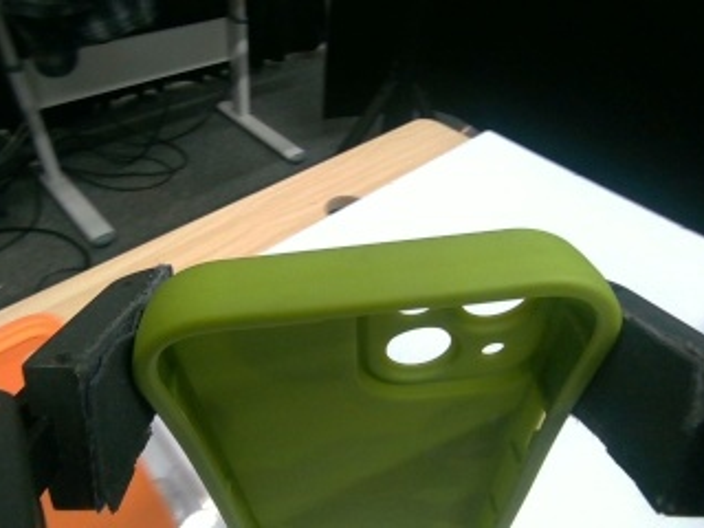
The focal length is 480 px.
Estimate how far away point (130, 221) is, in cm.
150.0
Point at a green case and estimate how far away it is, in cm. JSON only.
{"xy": [339, 434], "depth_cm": 9.6}
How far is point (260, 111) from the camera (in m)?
2.037
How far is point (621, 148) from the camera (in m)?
0.868
